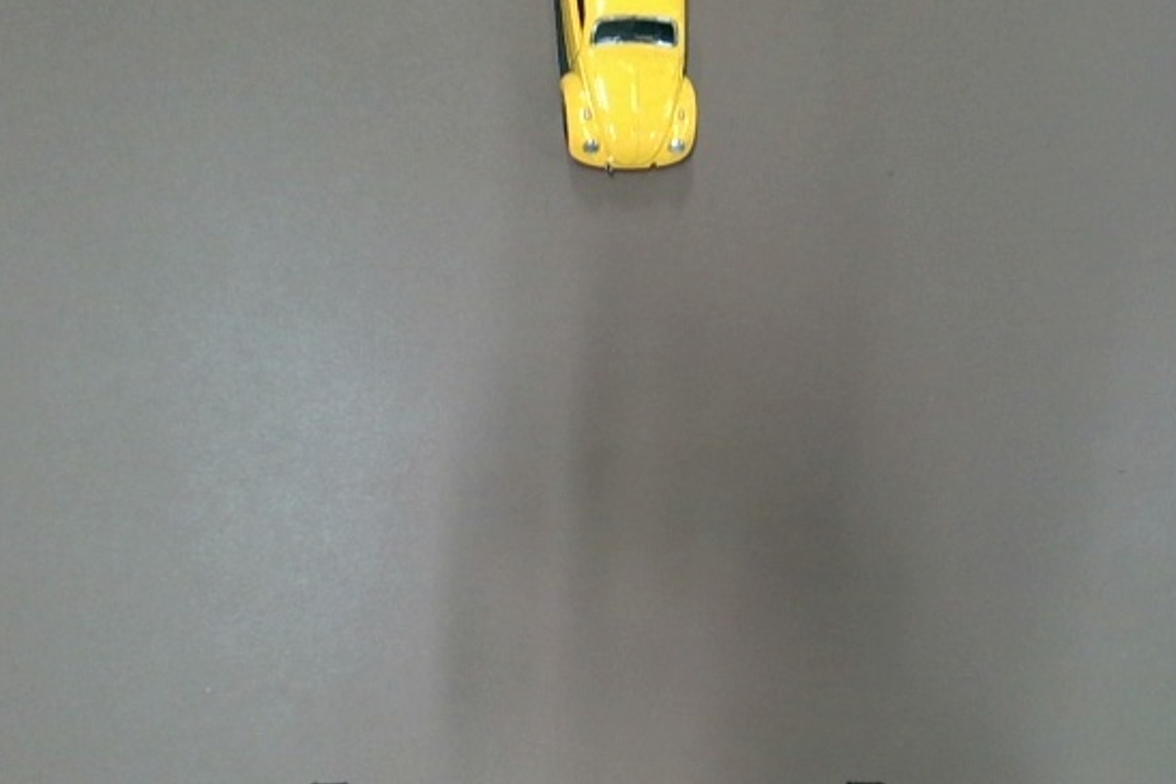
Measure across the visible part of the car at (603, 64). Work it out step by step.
Real span ~ 4.5 cm
Opposite edges: (558, 68), (684, 58)
Span in pixels = sqrt((684 - 558)**2 + (68 - 58)**2) = 126 px
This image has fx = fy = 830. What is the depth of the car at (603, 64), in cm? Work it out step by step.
Depth = focal length * real span / span in pixels = 830 * 4.5 / 126 = 29.6 cm
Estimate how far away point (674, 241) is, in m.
0.322
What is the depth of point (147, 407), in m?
0.289
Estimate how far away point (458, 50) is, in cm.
30.0
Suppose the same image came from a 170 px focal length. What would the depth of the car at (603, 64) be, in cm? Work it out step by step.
Depth = focal length * real span / span in pixels = 170 * 4.5 / 126 = 6.1 cm
